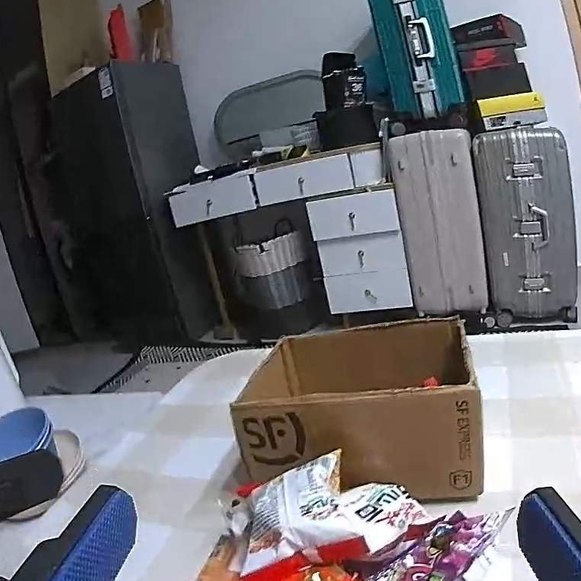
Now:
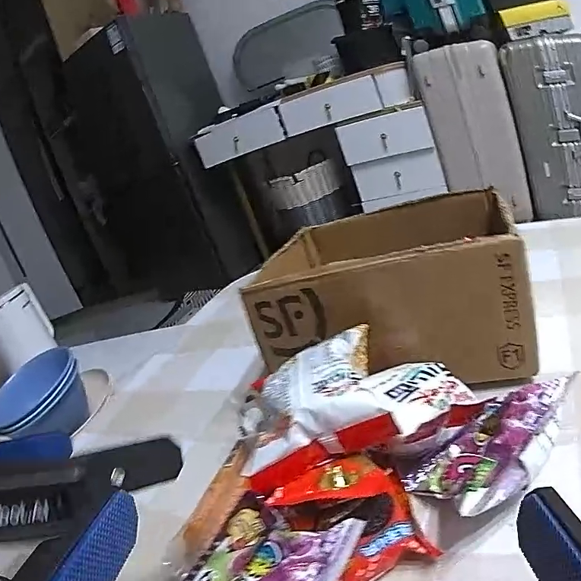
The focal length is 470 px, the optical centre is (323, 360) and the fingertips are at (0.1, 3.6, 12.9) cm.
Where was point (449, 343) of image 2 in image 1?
[407, 463]
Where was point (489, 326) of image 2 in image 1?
[444, 457]
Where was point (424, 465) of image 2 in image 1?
[384, 569]
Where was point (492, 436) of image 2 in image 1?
[441, 552]
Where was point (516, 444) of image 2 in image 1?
[460, 564]
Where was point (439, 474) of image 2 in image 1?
[396, 579]
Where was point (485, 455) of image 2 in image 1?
[435, 570]
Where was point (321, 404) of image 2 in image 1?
[306, 525]
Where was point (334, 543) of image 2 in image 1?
out of view
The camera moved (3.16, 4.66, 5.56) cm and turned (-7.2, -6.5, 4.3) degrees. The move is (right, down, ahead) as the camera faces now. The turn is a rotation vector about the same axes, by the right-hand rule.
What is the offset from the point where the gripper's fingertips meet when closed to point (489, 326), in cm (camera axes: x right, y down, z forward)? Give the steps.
In image 1: (444, 457)
Lens distortion: too large to triangulate
Estimated depth ≈ 30.1 cm
Right of the camera ≈ 11.1 cm
Down from the camera ≈ -2.2 cm
From the fingertips = (right, down, depth) − fingertips = (11.1, -2.2, 30.1) − (0.1, 3.6, 12.9) = (11.0, -5.8, 17.2) cm
Would closing now pinch that exact spot? no
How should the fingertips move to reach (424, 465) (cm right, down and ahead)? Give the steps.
In image 1: (384, 569)
Lens distortion: too large to triangulate
Estimated depth ≈ 27.4 cm
Right of the camera ≈ 6.1 cm
Down from the camera ≈ 6.3 cm
From the fingertips = (right, down, depth) − fingertips = (6.1, 6.3, 27.4) − (0.1, 3.6, 12.9) = (6.0, 2.7, 14.5) cm
Would closing now pinch that exact spot? no
